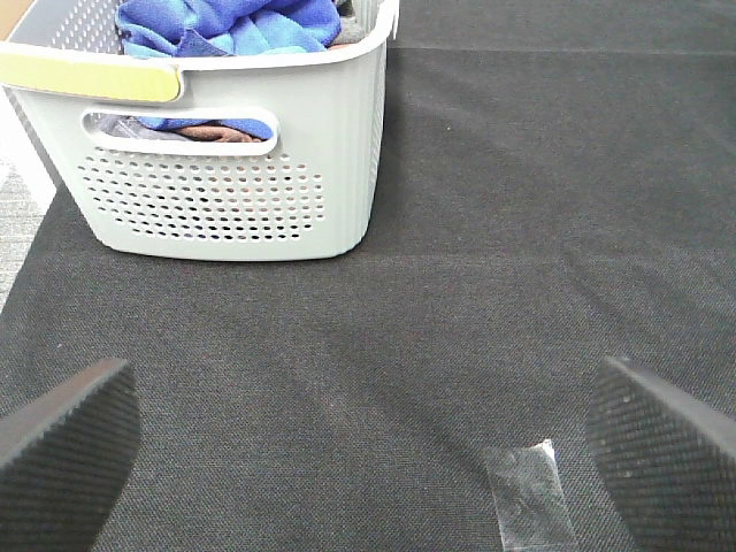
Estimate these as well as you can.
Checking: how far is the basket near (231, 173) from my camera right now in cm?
In camera coordinates, the basket near (231, 173) has a depth of 38.4 cm.
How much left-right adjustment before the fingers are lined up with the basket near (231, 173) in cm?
The arm's lateral step to align the jaws with the basket near (231, 173) is 8.7 cm to the left.
